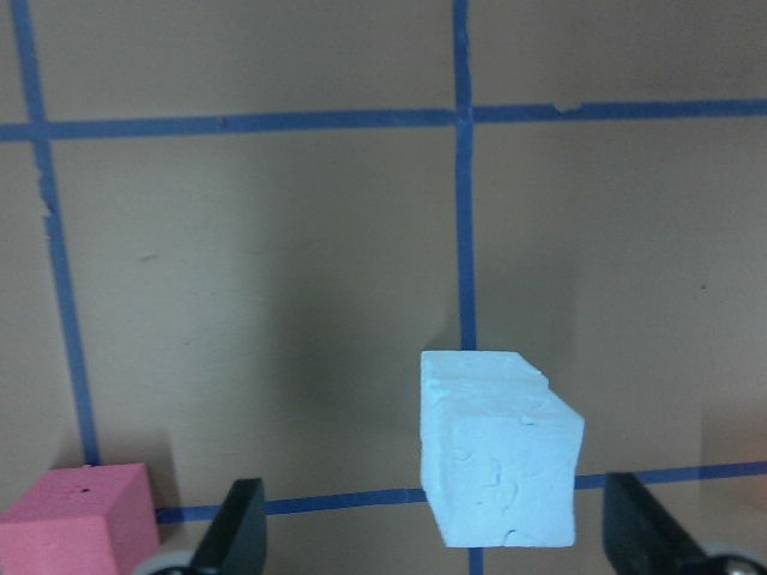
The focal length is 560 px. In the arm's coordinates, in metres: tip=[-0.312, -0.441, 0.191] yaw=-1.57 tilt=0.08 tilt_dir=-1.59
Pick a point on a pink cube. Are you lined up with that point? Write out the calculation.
Pink cube: pixel (72, 525)
Where the gripper would land: (385, 347)
Offset right in the picture ≈ -0.171 m
Offset up in the picture ≈ -0.078 m
Picture right, in the arm's axes = (cos(yaw), sin(yaw)) = (cos(-1.57), sin(-1.57)) = (0.001, -1.000)
Picture up, in the arm's axes = (-sin(yaw), cos(yaw)) = (1.000, 0.001)
Move = offset right · picture right + offset up · picture up = -0.171 · (0.001, -1.000) + (-0.078) · (1.000, 0.001) = (-0.078, 0.171) m
Target = tip + move = (-0.312, -0.441) + (-0.078, 0.171) = (-0.390, -0.270) m
Length of the move = √((-0.078)² + 0.171²) = 0.188 m
Lined up (within 0.02 m)? 0.188 ≥ 0.02, so no
